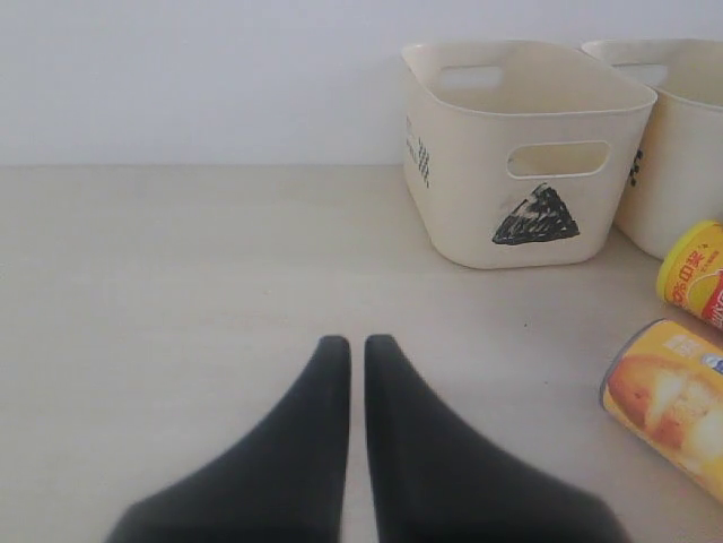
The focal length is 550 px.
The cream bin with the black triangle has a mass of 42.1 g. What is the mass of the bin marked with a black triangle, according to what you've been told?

The bin with the black triangle has a mass of 42.1 g.

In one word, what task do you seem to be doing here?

Sorting

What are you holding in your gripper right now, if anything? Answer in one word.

Nothing

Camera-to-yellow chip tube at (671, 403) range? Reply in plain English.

The camera is separated from the yellow chip tube at (671, 403) by 0.289m.

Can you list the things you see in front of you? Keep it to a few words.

Two cream bins, two yellow cylindrical containers, pale tabletop, wall

